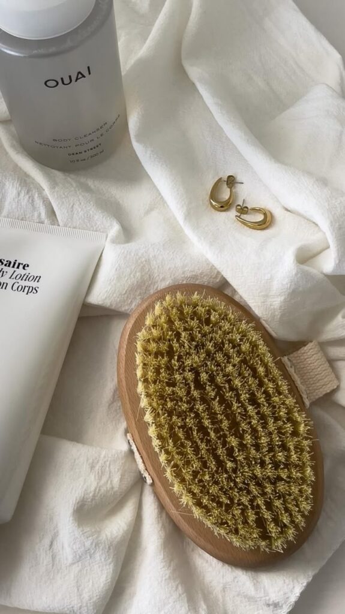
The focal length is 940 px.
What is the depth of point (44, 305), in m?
0.432
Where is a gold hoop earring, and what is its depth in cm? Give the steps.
Pixel: (228, 200)
Edge pixels: (215, 210), (231, 175)
Span in the image = √((231 - 215)² + (210 - 175)²) = 38 px
Physical span ≈ 1.9 cm
Depth = focal length × physical span / span in the image = 940 × 1.9 / 38 = 47.0 cm
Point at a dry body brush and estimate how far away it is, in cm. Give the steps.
Pixel: (224, 423)
Edge pixels: (167, 294), (280, 550)
Span in the image = √((280 - 167)² + (550 - 294)²) = 280 px
Physical span ≈ 12.3 cm
Depth = focal length × physical span / span in the image = 940 × 12.3 / 280 = 41.3 cm
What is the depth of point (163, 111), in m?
0.480
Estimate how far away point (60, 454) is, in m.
0.436
